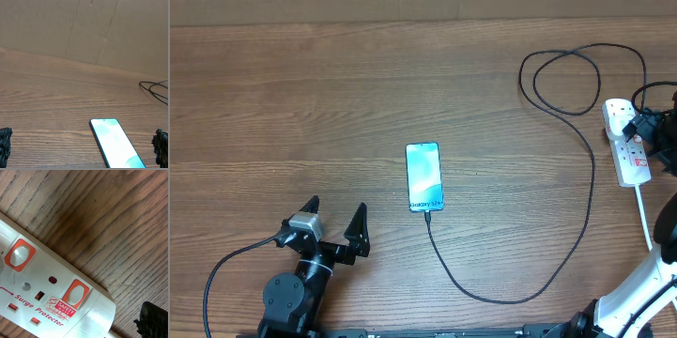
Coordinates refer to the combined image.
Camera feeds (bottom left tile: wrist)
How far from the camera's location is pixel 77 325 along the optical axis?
129 millimetres

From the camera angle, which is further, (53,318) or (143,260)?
(143,260)

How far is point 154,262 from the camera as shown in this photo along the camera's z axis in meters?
0.152

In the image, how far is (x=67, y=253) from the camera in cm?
13.8

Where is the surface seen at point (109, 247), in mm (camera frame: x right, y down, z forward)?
(23, -6, 142)

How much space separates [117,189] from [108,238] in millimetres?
41

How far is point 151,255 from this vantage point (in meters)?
0.149

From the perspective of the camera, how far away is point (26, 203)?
0.122 metres

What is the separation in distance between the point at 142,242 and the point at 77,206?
68mm

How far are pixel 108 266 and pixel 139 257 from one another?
0.100 feet

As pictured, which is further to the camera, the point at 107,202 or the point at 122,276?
the point at 122,276

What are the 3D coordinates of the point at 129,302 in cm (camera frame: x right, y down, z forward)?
(4.6, 5.0, 16.2)

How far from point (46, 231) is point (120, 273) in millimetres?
80

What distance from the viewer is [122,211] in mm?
134

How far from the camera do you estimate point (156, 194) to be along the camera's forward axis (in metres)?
0.134

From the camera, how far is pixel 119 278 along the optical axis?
6.00 inches

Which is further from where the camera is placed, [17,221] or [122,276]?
[122,276]
